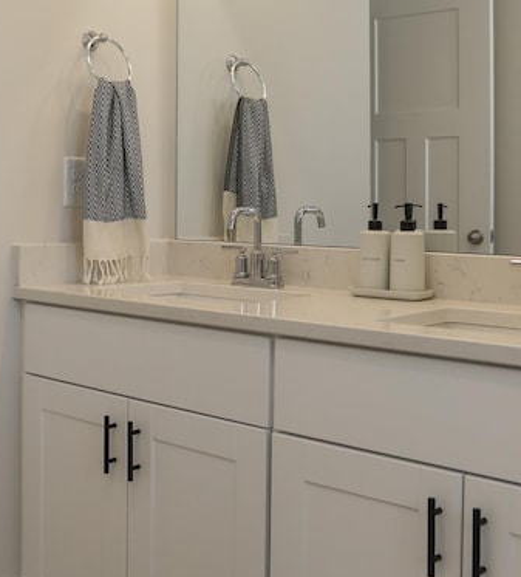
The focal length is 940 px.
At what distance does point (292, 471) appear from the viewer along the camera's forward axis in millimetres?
1670

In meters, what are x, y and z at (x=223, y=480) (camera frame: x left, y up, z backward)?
(0.07, -0.37, -1.81)

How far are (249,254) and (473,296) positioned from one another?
656 millimetres

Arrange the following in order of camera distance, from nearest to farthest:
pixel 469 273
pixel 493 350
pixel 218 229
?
pixel 493 350 → pixel 469 273 → pixel 218 229

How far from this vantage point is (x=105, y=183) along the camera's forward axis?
2.38 metres

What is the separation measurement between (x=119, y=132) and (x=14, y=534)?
1.04 m

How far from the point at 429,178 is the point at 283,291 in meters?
0.47

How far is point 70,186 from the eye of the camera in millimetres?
2445

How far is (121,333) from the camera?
2042 millimetres

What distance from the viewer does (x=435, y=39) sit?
207 centimetres

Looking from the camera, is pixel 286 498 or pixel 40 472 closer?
pixel 286 498

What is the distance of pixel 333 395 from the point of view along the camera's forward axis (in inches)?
63.2

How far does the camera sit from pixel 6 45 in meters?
2.28

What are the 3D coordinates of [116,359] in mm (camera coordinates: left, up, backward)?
(309, -154, -2055)

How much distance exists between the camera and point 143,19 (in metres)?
2.58

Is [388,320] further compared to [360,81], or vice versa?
[360,81]

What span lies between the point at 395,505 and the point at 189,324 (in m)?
0.58

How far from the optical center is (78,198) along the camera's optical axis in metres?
2.47

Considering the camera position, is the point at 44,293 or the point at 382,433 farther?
the point at 44,293

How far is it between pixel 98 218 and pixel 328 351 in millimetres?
966

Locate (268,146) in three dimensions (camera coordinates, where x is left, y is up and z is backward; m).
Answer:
(-0.02, 0.37, -2.47)

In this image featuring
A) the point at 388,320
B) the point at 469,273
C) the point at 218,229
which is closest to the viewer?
the point at 388,320

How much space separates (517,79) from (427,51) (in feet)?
0.82
